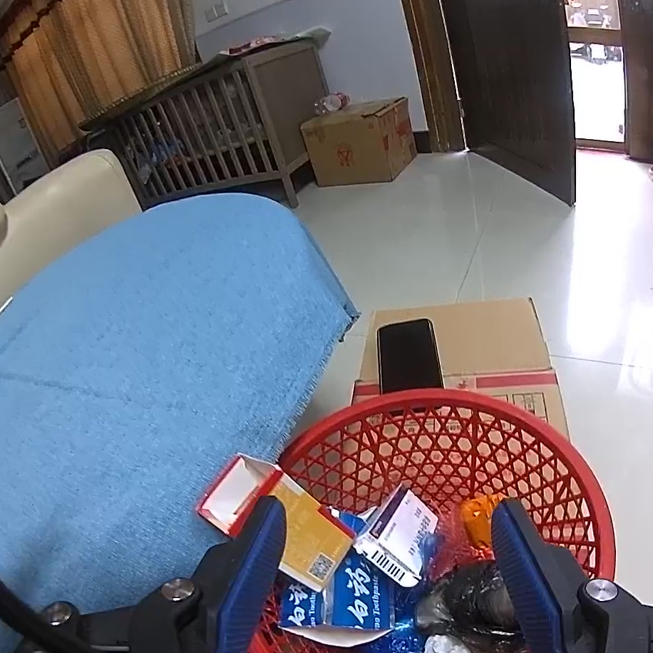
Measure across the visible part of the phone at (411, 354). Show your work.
True size: about 7.3 cm
Edges: (377, 358), (438, 352)
Size in the image = sqrt((438 - 377)^2 + (358 - 352)^2) = 61 px
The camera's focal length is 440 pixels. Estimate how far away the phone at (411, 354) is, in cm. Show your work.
Distance = focal length * true size / size in the image = 440 * 7.3 / 61 = 52.7 cm
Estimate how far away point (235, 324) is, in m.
0.35
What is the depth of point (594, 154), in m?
1.95
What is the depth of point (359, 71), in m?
1.99
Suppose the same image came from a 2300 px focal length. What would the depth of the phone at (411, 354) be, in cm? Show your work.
Distance = focal length * true size / size in the image = 2300 * 7.3 / 61 = 275.2 cm
